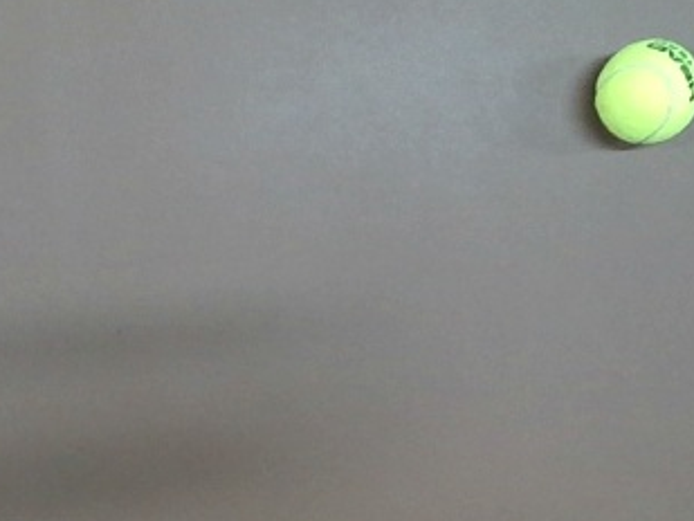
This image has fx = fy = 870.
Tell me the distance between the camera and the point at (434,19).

Depth: 62.7 centimeters.

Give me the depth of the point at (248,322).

About 63.7 centimeters from the camera.

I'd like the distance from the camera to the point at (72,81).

The point at (72,81) sits about 61.4 centimeters away.

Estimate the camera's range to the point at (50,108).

61.4 centimeters, roughly.

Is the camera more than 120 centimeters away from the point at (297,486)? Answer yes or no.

No.

